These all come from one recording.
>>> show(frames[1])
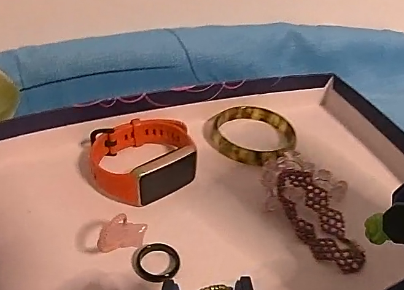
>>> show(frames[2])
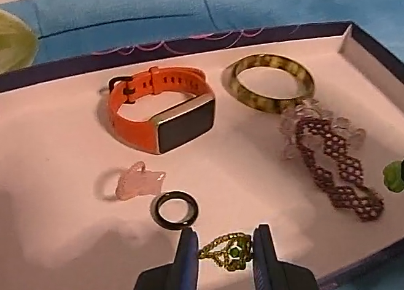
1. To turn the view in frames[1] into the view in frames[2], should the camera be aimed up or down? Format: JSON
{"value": "down"}
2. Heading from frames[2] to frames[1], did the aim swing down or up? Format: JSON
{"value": "up"}
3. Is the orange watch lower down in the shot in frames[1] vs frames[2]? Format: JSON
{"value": "yes"}
